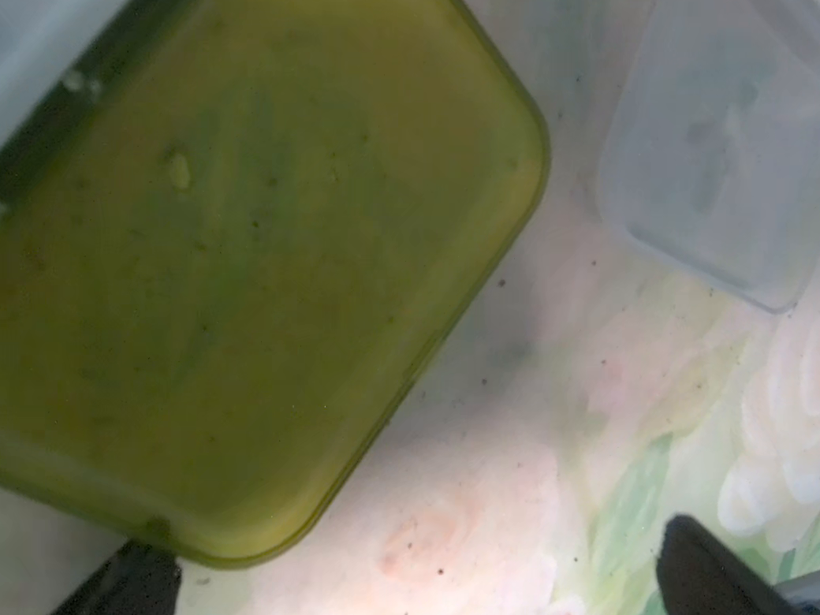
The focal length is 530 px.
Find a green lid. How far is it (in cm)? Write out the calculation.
Position in the image: (169, 352)
Endpoints: (89, 119), (411, 382)
Apparent size = √((411 − 89)² + (382 − 119)²) = 416 px
Physical size ≈ 7.7 cm
Distance = focal length × physical size ÷ apparent size = 530 × 7.7 ÷ 416 = 9.8 cm
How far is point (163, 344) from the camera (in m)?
0.090
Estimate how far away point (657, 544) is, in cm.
18.7
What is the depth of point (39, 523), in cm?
8.7
